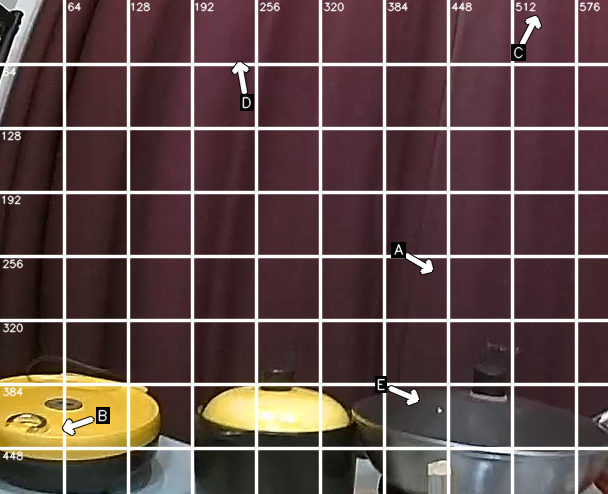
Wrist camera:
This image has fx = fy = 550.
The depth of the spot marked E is sixty-two centimetres.
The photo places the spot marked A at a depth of ninety-seven centimetres.
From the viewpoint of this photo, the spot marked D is one hundred ten centimetres away.
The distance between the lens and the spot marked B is sixty-three centimetres.
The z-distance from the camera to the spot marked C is ninety-six centimetres.
